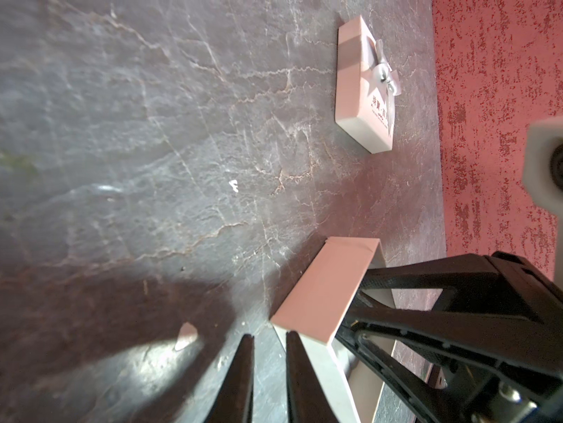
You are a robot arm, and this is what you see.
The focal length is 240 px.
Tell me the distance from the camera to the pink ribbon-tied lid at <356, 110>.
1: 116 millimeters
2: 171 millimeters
2
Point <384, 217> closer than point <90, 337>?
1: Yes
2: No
2
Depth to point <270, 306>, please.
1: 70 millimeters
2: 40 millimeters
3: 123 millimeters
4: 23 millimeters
3
